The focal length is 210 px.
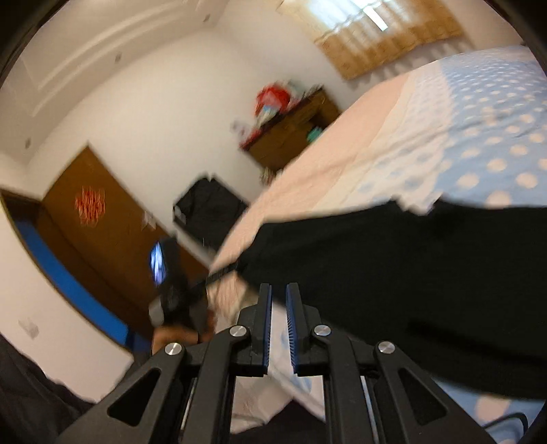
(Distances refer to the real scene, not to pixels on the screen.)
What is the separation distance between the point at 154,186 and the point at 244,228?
1.638m

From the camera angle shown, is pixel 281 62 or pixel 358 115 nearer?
pixel 358 115

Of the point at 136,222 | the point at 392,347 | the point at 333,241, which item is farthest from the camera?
the point at 136,222

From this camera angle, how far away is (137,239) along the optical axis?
145.6 cm

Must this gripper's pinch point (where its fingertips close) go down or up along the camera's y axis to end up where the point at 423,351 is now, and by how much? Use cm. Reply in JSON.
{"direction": "down", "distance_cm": 5.0}

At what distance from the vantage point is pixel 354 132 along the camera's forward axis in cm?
56.1

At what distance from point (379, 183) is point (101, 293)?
1.964m

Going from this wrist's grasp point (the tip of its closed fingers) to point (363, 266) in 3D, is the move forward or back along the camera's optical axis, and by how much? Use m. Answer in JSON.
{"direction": "forward", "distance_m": 0.071}

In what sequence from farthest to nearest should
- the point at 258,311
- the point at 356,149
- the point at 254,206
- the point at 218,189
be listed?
the point at 218,189 > the point at 254,206 > the point at 356,149 > the point at 258,311

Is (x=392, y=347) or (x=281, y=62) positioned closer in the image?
(x=392, y=347)

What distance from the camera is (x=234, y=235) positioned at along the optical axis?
1.921 feet

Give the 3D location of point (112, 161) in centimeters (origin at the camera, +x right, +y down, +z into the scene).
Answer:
(-158.3, -71.2, 147.5)

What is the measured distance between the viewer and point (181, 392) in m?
0.053

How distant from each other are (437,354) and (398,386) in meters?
0.107

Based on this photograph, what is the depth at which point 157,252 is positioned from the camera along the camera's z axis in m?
0.241

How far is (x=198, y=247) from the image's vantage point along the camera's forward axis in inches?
75.86

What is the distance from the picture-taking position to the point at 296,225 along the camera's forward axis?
1.065ft

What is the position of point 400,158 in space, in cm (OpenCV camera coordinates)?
(21.4, -13.3, 29.9)

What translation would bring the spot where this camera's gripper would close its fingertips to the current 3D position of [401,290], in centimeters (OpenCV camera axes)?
(10.6, 1.1, 2.4)

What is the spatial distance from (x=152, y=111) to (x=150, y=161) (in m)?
0.567

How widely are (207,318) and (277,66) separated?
2.897 meters

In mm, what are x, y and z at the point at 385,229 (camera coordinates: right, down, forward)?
(117, -6, 205)

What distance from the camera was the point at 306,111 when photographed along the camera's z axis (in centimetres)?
188.7

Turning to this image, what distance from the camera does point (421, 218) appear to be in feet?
0.579

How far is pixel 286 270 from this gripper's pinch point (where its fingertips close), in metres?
0.139

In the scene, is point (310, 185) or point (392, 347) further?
point (310, 185)

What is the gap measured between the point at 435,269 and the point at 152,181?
2.110m
